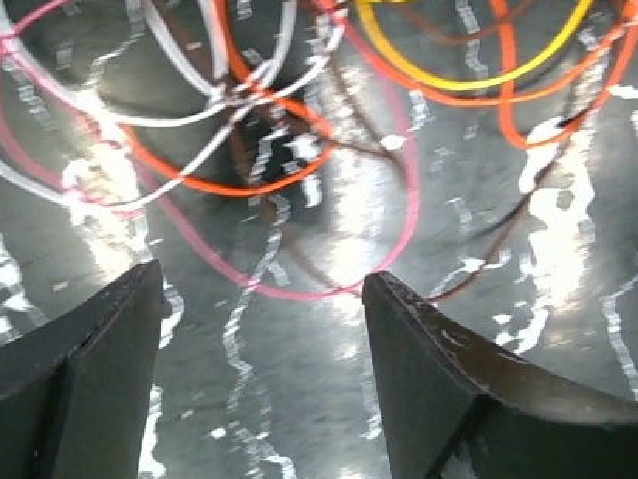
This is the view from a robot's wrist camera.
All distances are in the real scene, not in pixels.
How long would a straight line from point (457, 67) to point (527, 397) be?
About 0.150 metres.
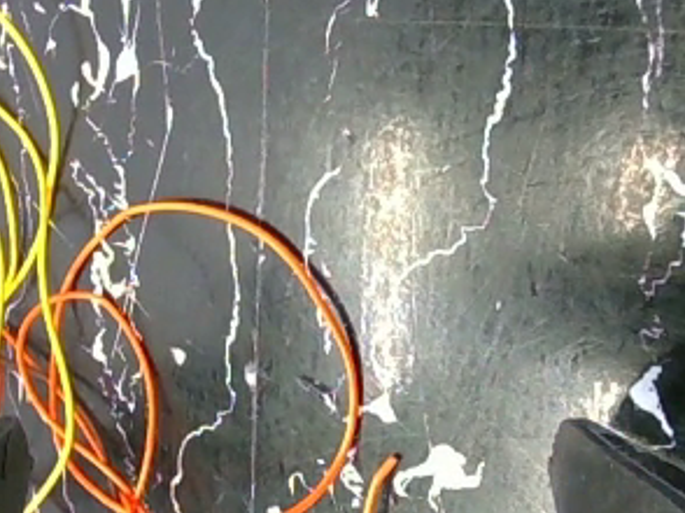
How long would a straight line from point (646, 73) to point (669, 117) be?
About 0.008 metres.
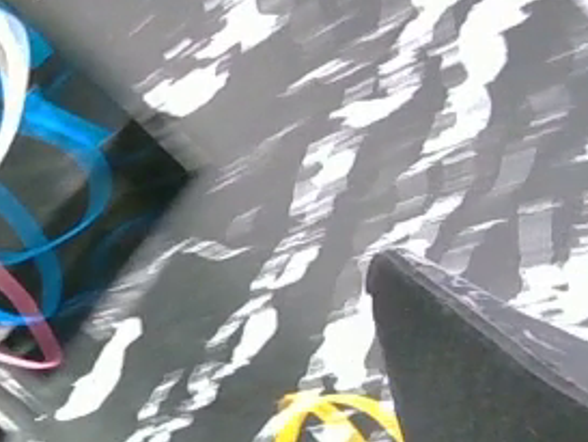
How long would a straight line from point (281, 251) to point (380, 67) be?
About 0.129 metres.
